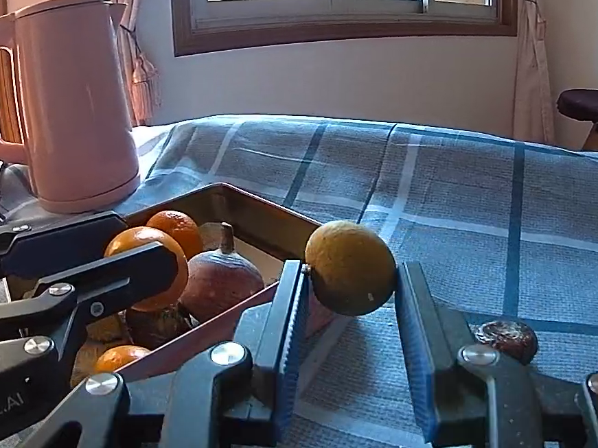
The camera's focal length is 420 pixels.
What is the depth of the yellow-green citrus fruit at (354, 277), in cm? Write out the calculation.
True size ~ 2.8 cm
Edges: (334, 221), (367, 313)
Apparent size = sqrt((367 - 334)**2 + (313 - 221)**2) = 98 px
Distance from the camera = focal length * true size / apparent size = 420 * 2.8 / 98 = 12.0 cm
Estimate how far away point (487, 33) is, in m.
2.017
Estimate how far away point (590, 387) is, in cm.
6.3
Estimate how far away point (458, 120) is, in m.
2.030
